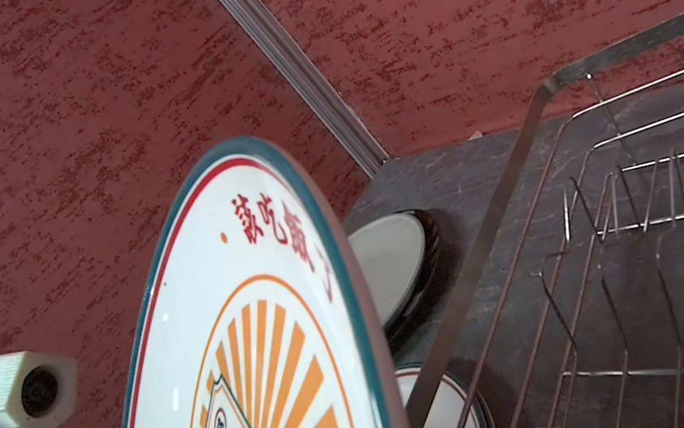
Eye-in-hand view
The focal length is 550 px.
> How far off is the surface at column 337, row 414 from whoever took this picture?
Estimated at 13.0 centimetres.
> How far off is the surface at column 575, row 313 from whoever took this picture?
Estimated at 36.1 centimetres.
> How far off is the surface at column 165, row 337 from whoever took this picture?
Estimated at 22.0 centimetres.
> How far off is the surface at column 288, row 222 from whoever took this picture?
Estimated at 13.9 centimetres.
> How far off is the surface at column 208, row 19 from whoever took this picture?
Estimated at 80.8 centimetres.
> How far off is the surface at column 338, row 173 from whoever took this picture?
Estimated at 90.5 centimetres.
